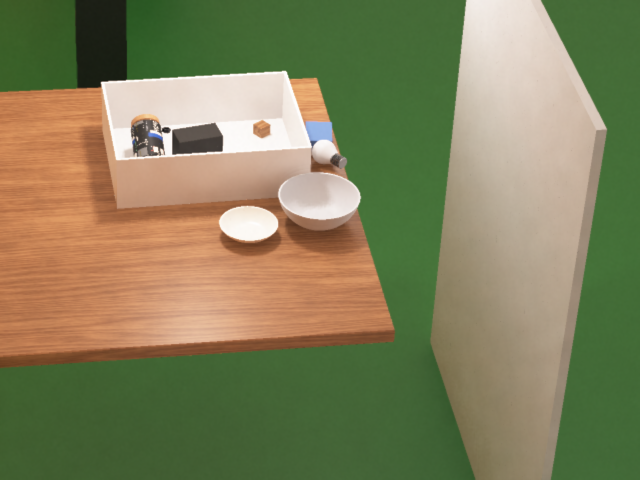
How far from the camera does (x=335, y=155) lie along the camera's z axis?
413.8 centimetres

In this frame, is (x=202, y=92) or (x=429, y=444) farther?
(x=429, y=444)

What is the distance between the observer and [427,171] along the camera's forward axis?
5.631 m

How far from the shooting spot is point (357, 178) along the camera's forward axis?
18.322 ft

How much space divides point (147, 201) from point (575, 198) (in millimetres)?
900

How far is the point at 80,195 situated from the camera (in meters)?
4.037

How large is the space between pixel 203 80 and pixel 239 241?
468mm

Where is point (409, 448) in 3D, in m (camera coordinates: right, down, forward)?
(0.214, 0.498, 4.669)

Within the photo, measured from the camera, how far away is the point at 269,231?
3.950m

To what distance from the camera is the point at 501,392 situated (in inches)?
169.39

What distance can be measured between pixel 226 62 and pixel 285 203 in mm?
2134

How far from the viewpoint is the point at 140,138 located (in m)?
4.083

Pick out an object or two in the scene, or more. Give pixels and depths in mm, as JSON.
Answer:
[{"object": "jar", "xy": [147, 136], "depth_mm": 4082}, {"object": "bulb", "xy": [328, 154], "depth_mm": 4139}]

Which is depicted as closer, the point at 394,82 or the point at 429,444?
the point at 429,444

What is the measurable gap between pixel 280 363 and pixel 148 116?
100.4 cm

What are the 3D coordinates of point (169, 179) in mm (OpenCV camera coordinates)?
(-307, -123, 3988)

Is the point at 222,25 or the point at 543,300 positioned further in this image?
the point at 222,25

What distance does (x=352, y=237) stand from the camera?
396.5cm
